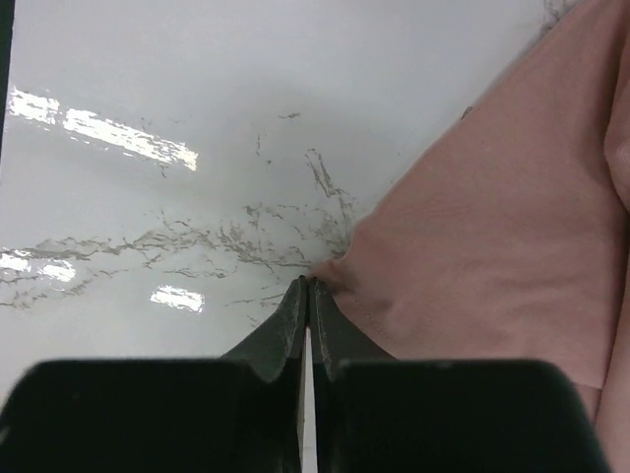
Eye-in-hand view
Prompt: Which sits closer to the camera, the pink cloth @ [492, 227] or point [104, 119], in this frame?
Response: point [104, 119]

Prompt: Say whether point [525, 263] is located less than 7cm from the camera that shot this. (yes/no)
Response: no

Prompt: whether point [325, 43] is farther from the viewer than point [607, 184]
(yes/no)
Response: no

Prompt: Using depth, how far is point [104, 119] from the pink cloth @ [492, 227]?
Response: 14.2cm

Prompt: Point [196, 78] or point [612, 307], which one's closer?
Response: point [196, 78]

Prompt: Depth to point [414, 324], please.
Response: 16.1cm

